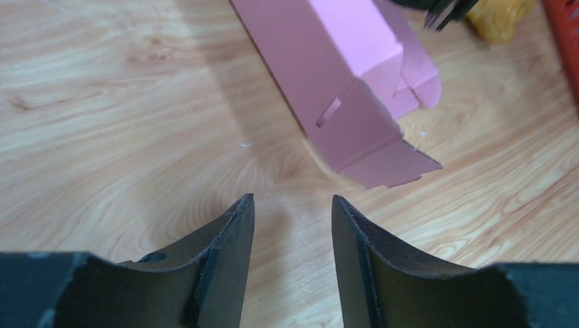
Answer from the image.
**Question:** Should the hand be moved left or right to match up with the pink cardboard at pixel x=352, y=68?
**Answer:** Easy: right.

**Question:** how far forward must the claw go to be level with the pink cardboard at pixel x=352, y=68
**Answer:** About 2.5 centimetres, forward only.

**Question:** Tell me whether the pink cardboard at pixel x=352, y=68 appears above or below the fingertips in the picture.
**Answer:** In the picture, the pink cardboard at pixel x=352, y=68 is above the fingertips.

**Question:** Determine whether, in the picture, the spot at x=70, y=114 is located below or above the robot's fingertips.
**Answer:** In the picture, the spot at x=70, y=114 is above the robot's fingertips.

